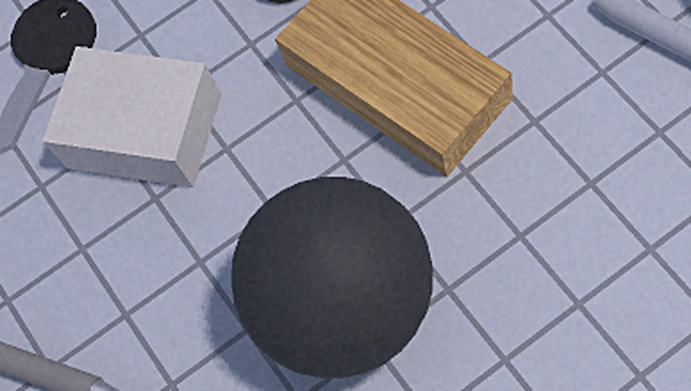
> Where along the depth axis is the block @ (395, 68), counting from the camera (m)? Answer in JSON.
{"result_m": 0.342}
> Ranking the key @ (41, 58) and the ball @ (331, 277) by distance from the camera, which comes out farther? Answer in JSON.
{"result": "key"}
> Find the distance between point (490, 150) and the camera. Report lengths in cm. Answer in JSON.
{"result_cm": 34.5}
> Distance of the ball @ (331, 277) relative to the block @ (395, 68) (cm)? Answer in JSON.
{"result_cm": 8.4}
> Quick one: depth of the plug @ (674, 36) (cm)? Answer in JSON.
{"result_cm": 34.1}
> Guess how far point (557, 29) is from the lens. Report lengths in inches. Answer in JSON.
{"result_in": 14.0}
